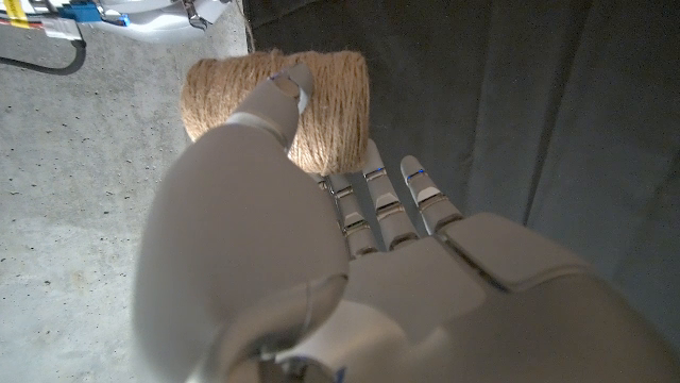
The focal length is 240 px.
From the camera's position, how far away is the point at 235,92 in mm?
125

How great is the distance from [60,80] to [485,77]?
33.87 inches

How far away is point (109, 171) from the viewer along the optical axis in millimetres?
630

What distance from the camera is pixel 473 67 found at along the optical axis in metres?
0.357

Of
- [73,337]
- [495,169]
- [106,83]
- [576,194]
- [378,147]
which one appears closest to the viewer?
[576,194]

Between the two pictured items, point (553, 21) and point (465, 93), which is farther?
point (465, 93)

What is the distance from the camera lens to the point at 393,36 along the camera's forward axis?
1.419ft

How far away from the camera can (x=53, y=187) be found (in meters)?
0.559

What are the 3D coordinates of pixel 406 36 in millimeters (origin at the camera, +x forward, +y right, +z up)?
(417, 126, 261)

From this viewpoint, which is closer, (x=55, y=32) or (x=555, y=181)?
(x=55, y=32)

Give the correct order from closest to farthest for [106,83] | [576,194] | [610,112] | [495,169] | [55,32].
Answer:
[55,32]
[610,112]
[576,194]
[495,169]
[106,83]

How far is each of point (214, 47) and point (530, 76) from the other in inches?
33.07

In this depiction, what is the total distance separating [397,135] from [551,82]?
22.8cm

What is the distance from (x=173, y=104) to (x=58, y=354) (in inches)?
27.39

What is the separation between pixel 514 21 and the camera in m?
0.314

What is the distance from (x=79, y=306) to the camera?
64.3cm

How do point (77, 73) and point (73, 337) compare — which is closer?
point (77, 73)

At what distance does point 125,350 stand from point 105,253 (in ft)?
1.057

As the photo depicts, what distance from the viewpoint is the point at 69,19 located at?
210 mm

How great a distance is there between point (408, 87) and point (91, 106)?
0.745 m

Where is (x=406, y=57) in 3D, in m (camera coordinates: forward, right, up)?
(0.426, 0.128, 0.231)

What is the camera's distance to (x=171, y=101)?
70.5 cm

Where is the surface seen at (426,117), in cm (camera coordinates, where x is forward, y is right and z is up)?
(42.3, 16.4, 13.2)
